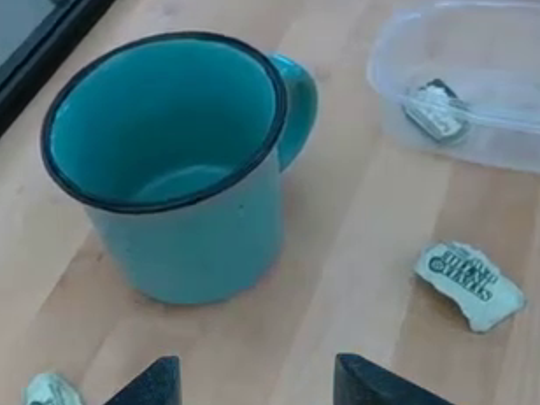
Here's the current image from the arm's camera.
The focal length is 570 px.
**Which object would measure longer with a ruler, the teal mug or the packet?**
the teal mug

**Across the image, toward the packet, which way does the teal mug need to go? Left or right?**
right

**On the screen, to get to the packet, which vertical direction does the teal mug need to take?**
down

